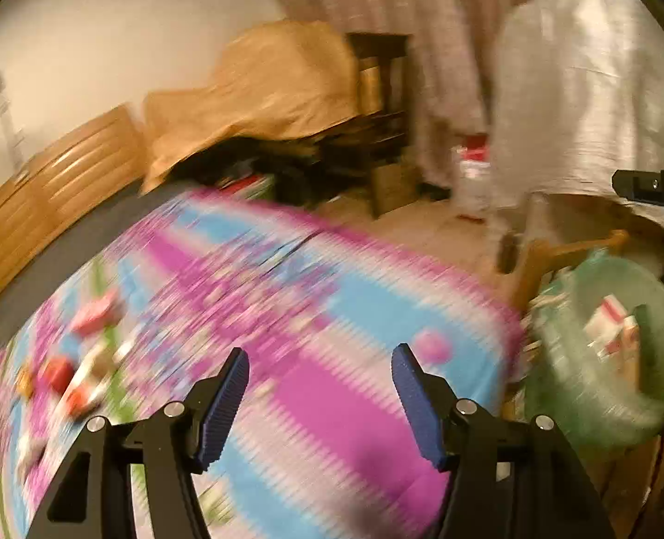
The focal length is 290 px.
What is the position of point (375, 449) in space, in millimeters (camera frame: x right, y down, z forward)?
(38, 152, 206)

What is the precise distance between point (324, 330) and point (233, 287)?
0.574 feet

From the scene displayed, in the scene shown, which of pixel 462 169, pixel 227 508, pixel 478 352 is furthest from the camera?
pixel 462 169

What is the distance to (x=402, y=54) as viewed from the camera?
1073 millimetres

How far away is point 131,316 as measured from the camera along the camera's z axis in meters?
0.421

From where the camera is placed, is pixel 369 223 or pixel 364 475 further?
pixel 369 223

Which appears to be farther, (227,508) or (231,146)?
(231,146)

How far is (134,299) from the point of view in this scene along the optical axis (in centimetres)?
45.8

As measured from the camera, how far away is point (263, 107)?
4.194ft

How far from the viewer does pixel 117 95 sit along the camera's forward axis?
1.166 meters

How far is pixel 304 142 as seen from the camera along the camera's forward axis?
4.762ft

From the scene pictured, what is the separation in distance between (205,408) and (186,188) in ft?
3.642

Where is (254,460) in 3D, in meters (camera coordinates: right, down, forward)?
(-0.070, 0.174, 0.210)

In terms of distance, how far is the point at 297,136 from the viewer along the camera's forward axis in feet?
4.237

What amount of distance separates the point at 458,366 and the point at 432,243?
1.084 metres

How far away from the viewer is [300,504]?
0.571 ft

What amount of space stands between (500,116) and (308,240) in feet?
2.790

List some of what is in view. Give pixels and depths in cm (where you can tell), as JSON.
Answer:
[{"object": "brown cloth", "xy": [268, 83], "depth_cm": 130.1}, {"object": "wooden headboard", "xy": [49, 185]}, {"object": "translucent green trash bag", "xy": [607, 348]}]
